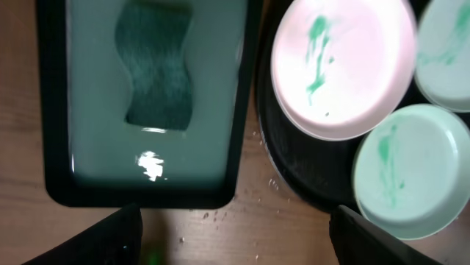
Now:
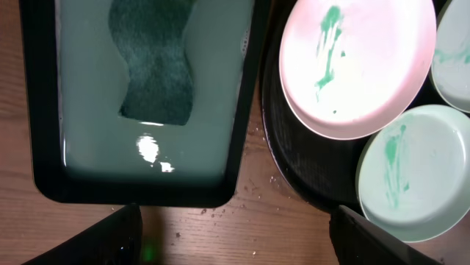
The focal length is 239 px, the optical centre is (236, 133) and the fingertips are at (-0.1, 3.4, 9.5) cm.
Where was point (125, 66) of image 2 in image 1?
[129, 77]
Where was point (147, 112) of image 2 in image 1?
[150, 119]
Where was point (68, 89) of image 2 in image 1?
[77, 100]
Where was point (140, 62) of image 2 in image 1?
[143, 73]
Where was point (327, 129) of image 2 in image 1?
[320, 130]
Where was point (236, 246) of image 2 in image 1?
[238, 250]
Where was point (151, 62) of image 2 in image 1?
[154, 72]
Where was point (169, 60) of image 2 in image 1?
[169, 70]
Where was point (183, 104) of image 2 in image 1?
[183, 110]
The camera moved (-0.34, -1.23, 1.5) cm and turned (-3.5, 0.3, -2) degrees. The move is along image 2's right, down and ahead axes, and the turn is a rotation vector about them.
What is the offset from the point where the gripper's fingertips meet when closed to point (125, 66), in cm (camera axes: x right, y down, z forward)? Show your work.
In image 1: (129, 77)
Lens distortion: small
With the camera's turn undone = (129, 77) rotated by (3.5, -0.3, 2) degrees = (128, 57)
Parallax in y = 57 - 66 = -9 px, too small to triangulate
Estimated depth ≈ 22.4 cm
Right of the camera = (x - centre x) * depth / focal length = (125 - 236) * 22.4 / 239 = -10.4 cm
Down from the camera = (y - centre y) * depth / focal length = (66 - 133) * 22.4 / 239 = -6.3 cm
Offset = (right, down, depth) - fingertips = (-10.4, -6.3, 22.4) - (-0.1, 3.4, 9.5) = (-10.3, -9.7, 12.9) cm
Between the fingers? no
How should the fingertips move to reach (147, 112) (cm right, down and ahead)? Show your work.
In image 1: (150, 119)
Lens distortion: small
With the camera's turn undone = (150, 119) rotated by (3.5, -0.3, 2) degrees = (149, 101)
Parallax in y = 101 - 112 = -11 px
Pixels from centre = 101 - 133 = -32 px
Depth = (focal length * move down - pixels from centre * move ahead) / parallax = (239 * (-1.23) - (-32) * 1.5) / (-11) = (-293.97 - (-48)) / (-11) = -245.97 / (-11) = 22.4 cm
Right of the camera = (x - centre x) * depth / focal length = (147 - 236) * 22.4 / 239 = -8.3 cm
Down from the camera = (y - centre y) * depth / focal length = (112 - 133) * 22.4 / 239 = -2.0 cm
Offset = (right, down, depth) - fingertips = (-8.3, -2.0, 22.4) - (-0.1, 3.4, 9.5) = (-8.2, -5.4, 12.9) cm
Between the fingers? no
